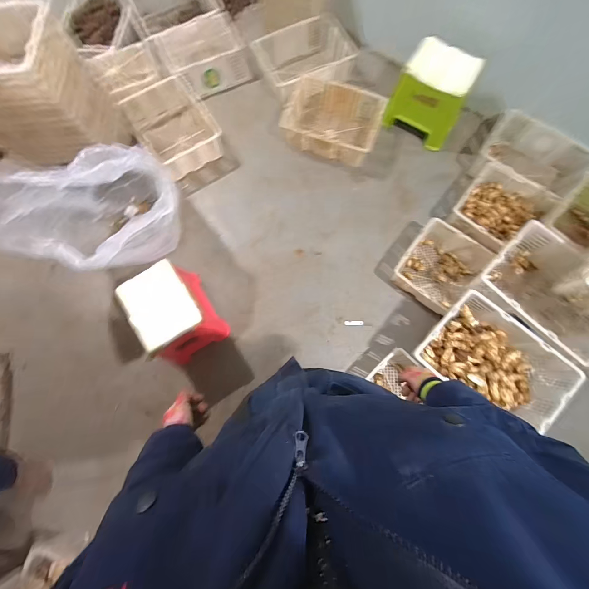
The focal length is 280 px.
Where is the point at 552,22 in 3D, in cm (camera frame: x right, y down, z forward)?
(120.0, -126.6, 129.2)

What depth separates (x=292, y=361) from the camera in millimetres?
613

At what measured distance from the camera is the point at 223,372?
4.322 ft

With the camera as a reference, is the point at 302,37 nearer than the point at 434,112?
No

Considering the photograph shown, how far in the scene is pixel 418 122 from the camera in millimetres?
1400

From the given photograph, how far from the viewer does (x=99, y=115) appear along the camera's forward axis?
1.27 metres

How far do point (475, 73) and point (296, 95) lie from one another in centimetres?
81.7

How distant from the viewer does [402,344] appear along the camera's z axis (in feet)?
4.10

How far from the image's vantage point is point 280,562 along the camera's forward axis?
0.475 ft

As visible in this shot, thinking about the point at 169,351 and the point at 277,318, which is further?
the point at 277,318

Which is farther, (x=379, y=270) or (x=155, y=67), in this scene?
(x=155, y=67)

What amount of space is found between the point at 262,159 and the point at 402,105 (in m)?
0.74

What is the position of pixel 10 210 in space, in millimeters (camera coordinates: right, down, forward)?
(-936, -276, 918)

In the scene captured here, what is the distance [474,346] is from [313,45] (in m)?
1.78

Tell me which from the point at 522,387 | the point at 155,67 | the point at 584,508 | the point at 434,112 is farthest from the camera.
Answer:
the point at 155,67

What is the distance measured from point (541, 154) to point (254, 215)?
1524mm

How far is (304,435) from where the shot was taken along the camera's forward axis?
215 millimetres

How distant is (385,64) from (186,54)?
44.18 inches

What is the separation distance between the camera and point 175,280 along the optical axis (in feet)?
3.39

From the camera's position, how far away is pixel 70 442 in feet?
3.88

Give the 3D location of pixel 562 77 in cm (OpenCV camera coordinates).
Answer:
(131.2, -106.5, 136.5)

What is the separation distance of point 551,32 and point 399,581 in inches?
84.98

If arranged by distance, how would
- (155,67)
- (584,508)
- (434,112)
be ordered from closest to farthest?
1. (584,508)
2. (434,112)
3. (155,67)
